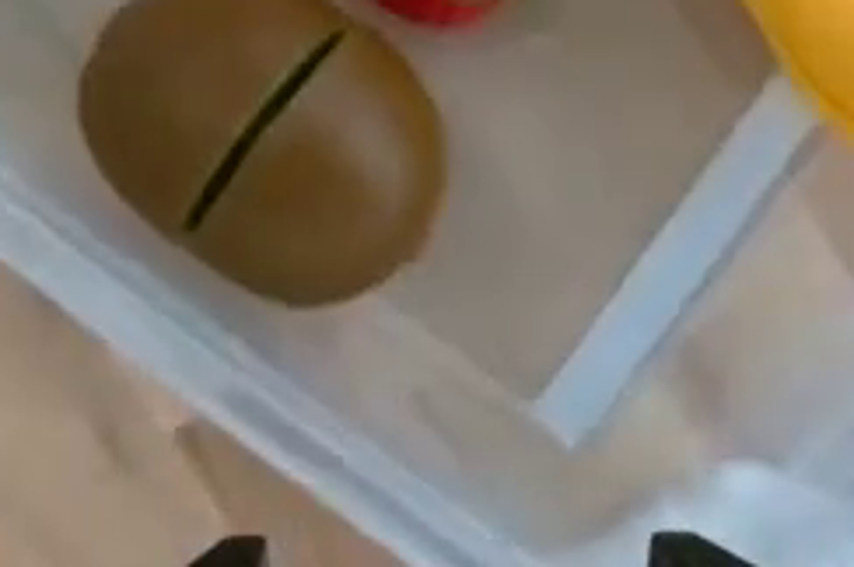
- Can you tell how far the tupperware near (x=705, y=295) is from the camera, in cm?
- ~23.0 cm
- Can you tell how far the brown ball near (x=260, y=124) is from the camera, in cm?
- ~18.6 cm
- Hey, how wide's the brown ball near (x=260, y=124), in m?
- ~0.064 m
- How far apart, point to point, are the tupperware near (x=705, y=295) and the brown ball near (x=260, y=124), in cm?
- ~10.0 cm
